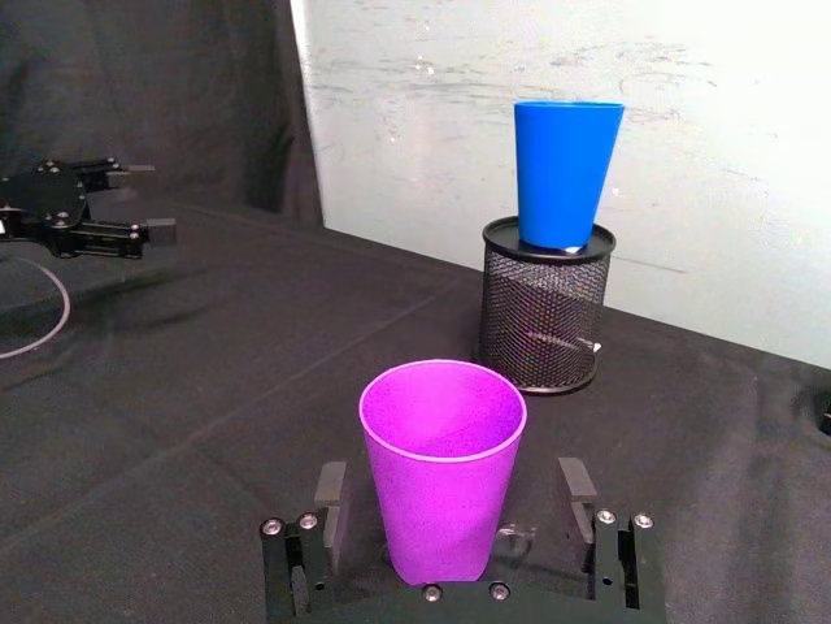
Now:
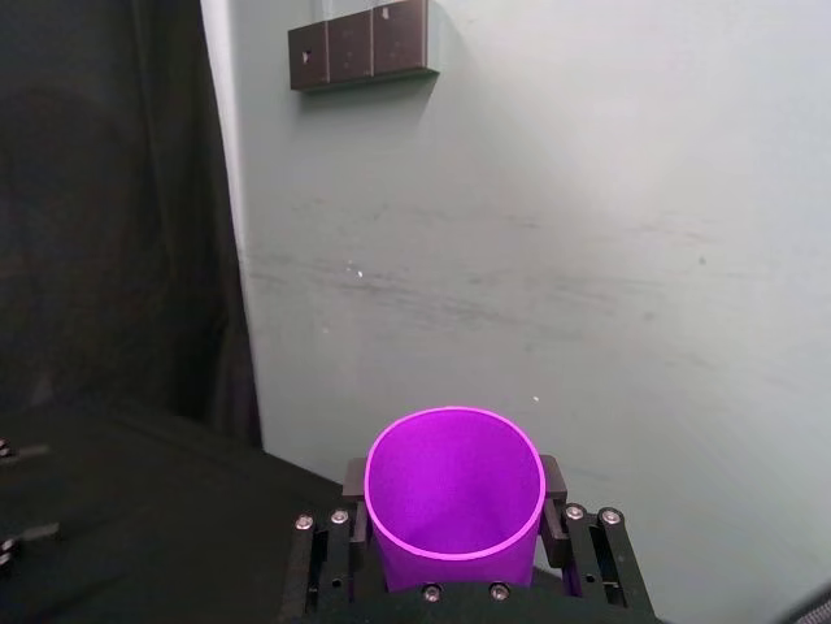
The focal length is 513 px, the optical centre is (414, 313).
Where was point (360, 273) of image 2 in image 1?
[430, 70]
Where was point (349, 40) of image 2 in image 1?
out of view
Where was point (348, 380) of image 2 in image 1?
[416, 190]
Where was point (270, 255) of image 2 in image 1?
[334, 61]
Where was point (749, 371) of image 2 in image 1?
out of view
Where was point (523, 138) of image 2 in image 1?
out of view
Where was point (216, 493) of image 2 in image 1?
[300, 256]
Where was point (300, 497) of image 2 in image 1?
[380, 260]
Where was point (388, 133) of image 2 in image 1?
out of view
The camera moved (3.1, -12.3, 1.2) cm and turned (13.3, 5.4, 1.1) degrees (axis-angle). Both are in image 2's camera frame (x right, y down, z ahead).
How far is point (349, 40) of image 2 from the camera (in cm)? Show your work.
In image 1: out of view, so can't triangulate
Depth ≈ 74.2 cm
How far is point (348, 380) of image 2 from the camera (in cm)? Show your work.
In image 1: (416, 190)
Lens distortion: small
Without the rotation = (416, 190) rotated by (-13.3, -5.4, -1.1) degrees = (367, 312)
Shift in y = 312 - 380 = -68 px
Pixels from centre = 312 - 313 = -1 px
Depth = (focal length · move down - pixels from centre · move ahead) / shift = (513 · (-12.3) - (-1) · 1.2) / (-68) = (-6309.9 - (-1.2)) / (-68) = -6308.7 / (-68) = 92.8 cm
